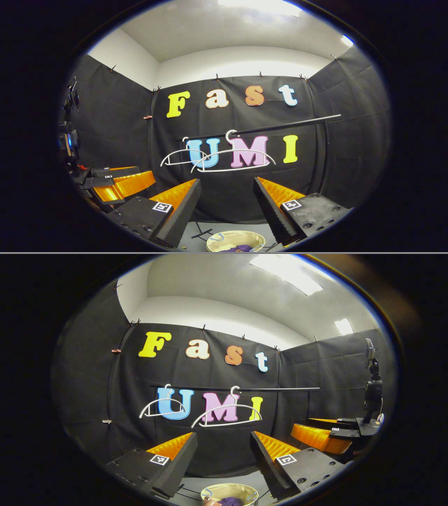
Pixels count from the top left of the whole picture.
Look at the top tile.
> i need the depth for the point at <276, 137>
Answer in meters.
About 0.932m from the camera.
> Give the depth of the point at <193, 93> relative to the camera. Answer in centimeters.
Its depth is about 111.2cm.
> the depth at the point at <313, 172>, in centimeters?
It's about 81.5cm away.
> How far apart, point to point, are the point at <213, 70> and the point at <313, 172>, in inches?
Estimated: 81.6in.
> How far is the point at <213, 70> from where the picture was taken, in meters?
Close to 1.556m.
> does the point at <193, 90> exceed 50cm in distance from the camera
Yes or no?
yes
